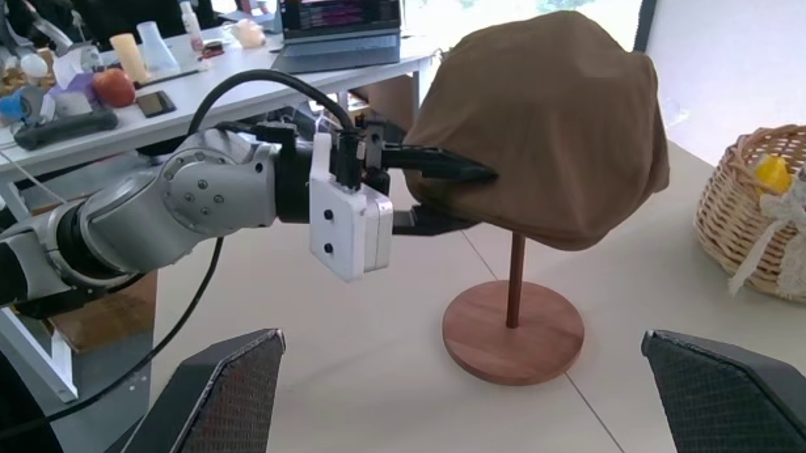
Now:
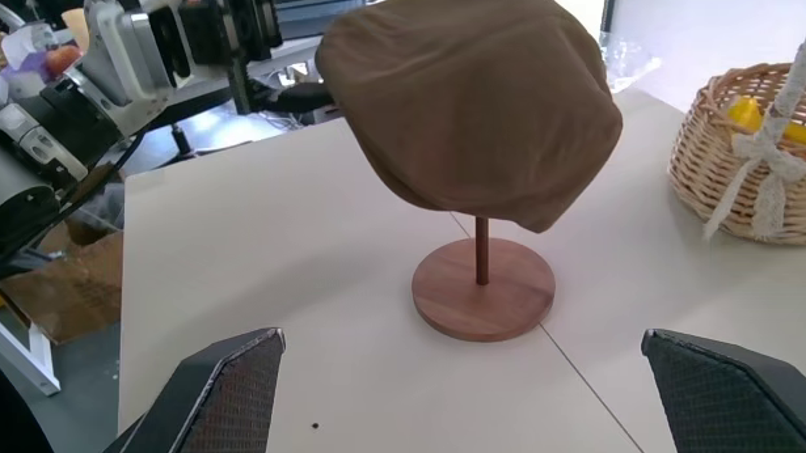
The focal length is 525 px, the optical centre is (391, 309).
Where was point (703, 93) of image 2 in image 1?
[731, 151]
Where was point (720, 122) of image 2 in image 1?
[748, 181]
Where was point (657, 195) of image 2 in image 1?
[683, 247]
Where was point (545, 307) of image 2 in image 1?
[576, 351]
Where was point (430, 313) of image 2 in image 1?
[460, 354]
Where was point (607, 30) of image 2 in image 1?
hidden
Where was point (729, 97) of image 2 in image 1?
[757, 154]
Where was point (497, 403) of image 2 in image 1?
[522, 448]
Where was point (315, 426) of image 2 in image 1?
out of view
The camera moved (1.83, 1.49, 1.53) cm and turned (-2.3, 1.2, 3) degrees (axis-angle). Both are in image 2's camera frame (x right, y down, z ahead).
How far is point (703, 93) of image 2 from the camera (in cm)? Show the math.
In image 1: (731, 151)
Lens distortion: small
With the camera's turn undone = (731, 151) rotated by (2.3, -1.2, -3) degrees = (711, 113)
Parallax in y = 113 - 93 = 20 px
Pixels from centre = 113 - 309 = -196 px
Depth = (focal length * move down - pixels from centre * move ahead) / parallax = (525 * 1.49 - (-196) * 1.53) / 20 = (782.25 - (-299.88)) / 20 = 1082.13 / 20 = 54.1 cm
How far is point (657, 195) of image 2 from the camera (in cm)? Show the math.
In image 1: (683, 247)
Lens distortion: small
With the camera's turn undone = (683, 247) rotated by (2.3, -1.2, -3) degrees = (666, 211)
Parallax in y = 211 - 195 = 16 px
Pixels from centre = 211 - 309 = -98 px
Depth = (focal length * move down - pixels from centre * move ahead) / parallax = (525 * 1.49 - (-98) * 1.53) / 16 = (782.25 - (-149.94)) / 16 = 932.19 / 16 = 58.3 cm
